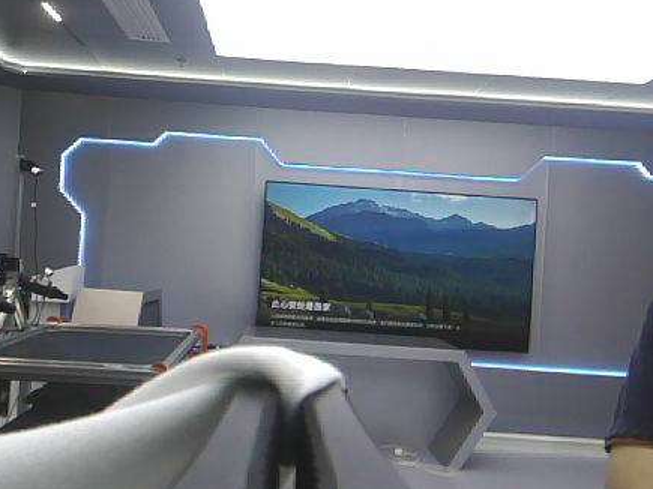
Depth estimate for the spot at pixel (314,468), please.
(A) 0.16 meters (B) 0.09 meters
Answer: B
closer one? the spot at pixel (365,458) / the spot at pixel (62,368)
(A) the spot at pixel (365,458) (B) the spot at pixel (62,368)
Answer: A
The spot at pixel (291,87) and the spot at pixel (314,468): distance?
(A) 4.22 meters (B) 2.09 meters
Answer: A
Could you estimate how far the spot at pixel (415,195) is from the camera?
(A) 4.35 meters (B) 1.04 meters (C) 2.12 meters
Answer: A
